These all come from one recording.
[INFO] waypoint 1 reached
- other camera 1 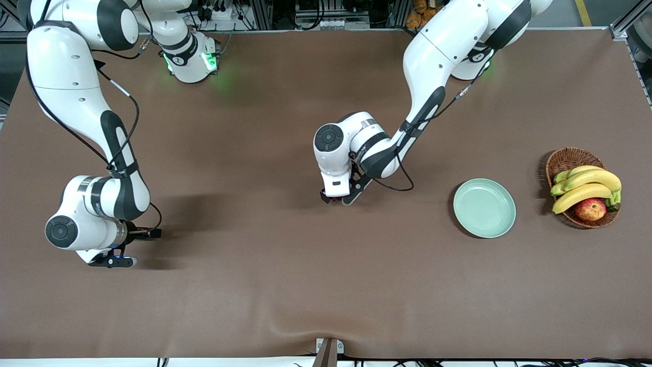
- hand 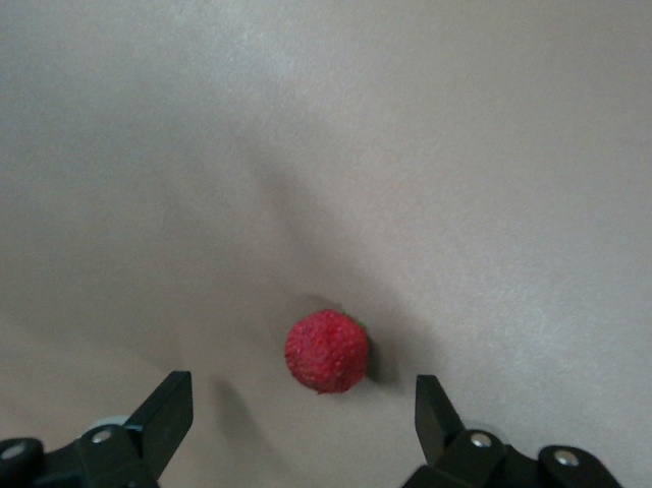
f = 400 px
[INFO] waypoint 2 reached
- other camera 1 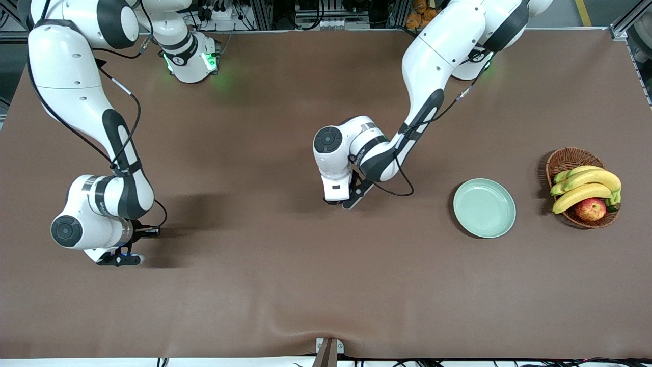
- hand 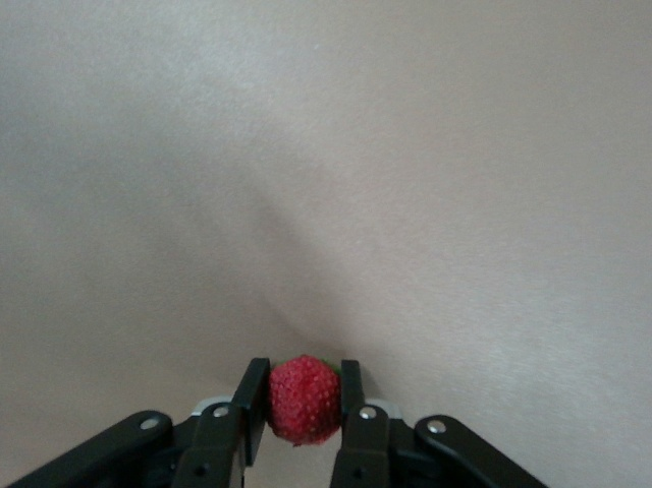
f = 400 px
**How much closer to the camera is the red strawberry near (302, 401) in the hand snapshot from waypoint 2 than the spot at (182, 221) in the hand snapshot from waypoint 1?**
0.9 inches

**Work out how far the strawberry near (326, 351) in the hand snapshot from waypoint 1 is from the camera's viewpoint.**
5.5 inches

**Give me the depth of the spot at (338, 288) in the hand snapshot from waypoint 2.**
6.3 inches

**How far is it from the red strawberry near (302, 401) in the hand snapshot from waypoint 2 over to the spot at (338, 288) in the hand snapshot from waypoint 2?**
1.8 inches

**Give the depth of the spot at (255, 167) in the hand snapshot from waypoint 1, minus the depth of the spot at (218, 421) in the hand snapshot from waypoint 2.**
1.7 inches

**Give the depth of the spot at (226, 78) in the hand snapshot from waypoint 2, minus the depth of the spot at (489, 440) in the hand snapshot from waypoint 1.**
2.2 inches

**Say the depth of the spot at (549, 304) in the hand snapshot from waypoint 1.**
6.1 inches

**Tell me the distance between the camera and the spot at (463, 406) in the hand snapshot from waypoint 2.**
6.2 inches

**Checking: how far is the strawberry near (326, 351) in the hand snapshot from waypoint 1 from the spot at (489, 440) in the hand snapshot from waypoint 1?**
2.3 inches

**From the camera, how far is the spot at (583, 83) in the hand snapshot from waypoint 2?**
6.1 inches

